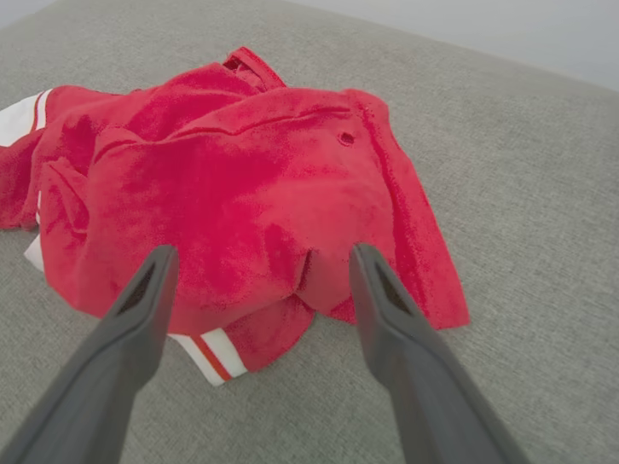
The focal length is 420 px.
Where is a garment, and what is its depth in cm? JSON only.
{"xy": [247, 170], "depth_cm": 17.2}
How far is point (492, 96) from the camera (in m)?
0.292
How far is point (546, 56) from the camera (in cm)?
45.9
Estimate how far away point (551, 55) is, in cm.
45.6
